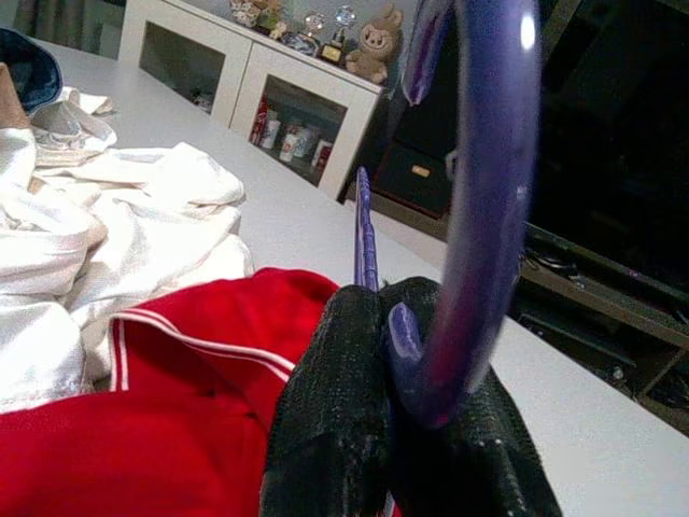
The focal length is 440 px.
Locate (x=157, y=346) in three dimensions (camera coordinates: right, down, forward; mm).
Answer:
(-87, 45, 203)

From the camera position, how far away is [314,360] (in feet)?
0.216

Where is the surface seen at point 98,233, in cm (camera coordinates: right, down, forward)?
(-17.2, -1.3, 30.2)

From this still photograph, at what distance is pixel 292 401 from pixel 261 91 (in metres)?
1.275

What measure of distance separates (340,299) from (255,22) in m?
1.566

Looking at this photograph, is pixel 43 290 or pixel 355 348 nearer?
pixel 355 348

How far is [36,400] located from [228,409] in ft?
0.323

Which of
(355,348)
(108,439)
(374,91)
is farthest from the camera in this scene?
(374,91)

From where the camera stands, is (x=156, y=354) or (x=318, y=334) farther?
(x=156, y=354)

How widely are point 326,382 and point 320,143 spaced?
133.2cm

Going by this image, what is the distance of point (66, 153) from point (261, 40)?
34.74 inches

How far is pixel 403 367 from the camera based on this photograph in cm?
6.1

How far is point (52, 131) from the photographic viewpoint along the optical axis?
475 mm

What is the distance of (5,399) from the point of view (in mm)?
194

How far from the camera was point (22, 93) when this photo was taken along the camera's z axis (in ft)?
1.519

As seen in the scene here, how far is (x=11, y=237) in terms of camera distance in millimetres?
235

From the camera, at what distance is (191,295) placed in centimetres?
21.5

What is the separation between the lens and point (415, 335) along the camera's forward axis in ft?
0.216

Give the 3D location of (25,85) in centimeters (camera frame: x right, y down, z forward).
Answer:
(-34.3, -17.8, 46.6)

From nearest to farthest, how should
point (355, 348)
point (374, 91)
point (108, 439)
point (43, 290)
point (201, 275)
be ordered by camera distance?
point (355, 348) → point (108, 439) → point (43, 290) → point (201, 275) → point (374, 91)

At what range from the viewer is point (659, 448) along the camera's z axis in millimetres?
439

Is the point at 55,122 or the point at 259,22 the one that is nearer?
the point at 55,122

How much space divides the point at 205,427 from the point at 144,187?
12.91 inches
